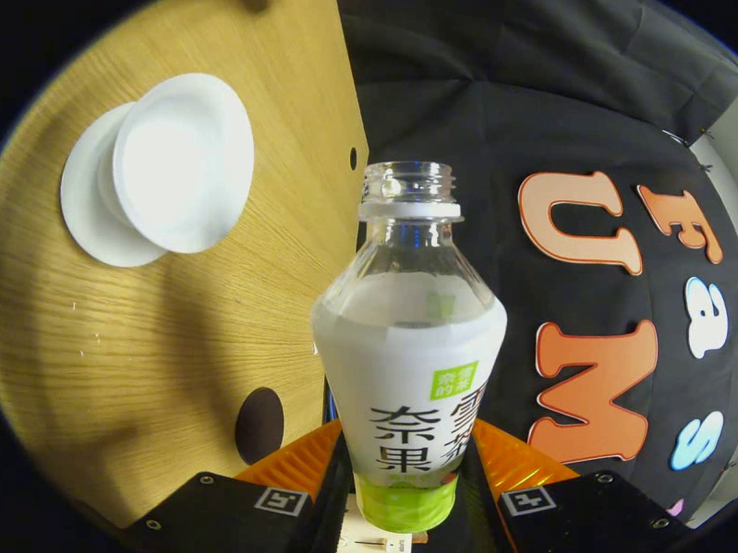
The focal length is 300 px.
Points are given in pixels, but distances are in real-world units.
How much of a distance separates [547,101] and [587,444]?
0.942 meters

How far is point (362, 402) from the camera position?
74 millimetres

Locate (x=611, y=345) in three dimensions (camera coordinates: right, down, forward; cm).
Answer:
(45.1, 14.4, 40.0)

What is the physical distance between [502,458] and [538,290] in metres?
0.479

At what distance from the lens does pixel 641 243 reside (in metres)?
0.456

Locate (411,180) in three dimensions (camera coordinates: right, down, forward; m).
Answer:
(0.011, -0.030, 0.076)

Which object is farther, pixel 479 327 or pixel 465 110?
pixel 465 110

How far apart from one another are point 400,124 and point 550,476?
783 millimetres

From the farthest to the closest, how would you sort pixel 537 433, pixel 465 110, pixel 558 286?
1. pixel 465 110
2. pixel 558 286
3. pixel 537 433

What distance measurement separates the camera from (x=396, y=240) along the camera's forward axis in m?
0.079

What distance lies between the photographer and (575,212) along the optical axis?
51.2 cm

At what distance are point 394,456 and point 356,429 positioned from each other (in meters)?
0.016

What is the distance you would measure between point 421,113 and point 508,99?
243mm

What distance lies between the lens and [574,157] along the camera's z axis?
0.542m

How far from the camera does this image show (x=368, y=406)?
0.074m

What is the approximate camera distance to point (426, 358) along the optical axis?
0.064m

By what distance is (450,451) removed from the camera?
82 millimetres

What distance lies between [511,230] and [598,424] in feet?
1.549

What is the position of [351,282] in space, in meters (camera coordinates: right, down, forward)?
(-0.005, 0.002, 0.079)

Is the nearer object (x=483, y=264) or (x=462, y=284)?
(x=462, y=284)

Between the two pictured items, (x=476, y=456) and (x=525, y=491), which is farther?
(x=476, y=456)

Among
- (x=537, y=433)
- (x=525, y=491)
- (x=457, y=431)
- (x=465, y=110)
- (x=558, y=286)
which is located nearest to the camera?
(x=525, y=491)

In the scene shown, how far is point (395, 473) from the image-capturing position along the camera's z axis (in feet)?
0.273
